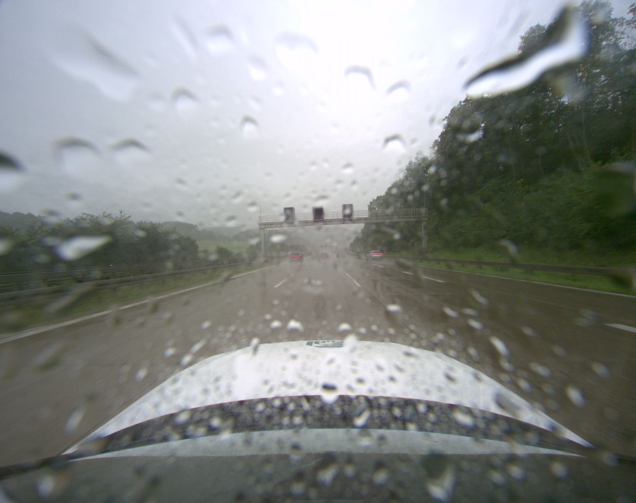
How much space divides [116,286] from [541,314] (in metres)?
12.6

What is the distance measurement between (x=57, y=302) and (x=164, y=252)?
47933 millimetres

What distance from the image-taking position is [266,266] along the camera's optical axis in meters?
27.8

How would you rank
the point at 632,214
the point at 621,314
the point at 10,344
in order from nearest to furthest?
the point at 10,344, the point at 621,314, the point at 632,214

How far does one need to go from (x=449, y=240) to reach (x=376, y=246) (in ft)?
108

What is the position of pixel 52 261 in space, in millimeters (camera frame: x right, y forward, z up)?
(-31001, 27321, -1265)

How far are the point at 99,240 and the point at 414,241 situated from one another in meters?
46.8

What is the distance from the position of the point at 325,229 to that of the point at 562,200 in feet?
79.6

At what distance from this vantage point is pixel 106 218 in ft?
109

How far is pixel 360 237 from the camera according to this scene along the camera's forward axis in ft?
110

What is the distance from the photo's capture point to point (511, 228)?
19.4 meters

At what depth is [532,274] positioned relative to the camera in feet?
39.9

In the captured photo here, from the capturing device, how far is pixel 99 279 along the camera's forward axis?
937cm

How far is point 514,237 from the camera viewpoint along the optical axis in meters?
18.5

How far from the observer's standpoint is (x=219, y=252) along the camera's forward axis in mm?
75509

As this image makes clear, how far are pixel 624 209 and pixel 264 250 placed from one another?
106 feet

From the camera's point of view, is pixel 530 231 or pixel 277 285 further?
pixel 530 231

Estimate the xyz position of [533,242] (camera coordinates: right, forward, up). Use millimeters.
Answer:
(15646, 17624, 553)

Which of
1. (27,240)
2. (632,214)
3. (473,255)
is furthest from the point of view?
(27,240)

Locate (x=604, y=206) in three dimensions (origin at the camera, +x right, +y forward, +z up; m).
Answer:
(13.26, 11.19, 2.01)

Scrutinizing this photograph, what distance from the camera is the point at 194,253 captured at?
58.0 meters

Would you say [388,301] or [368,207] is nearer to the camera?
[388,301]

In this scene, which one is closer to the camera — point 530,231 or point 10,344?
point 10,344
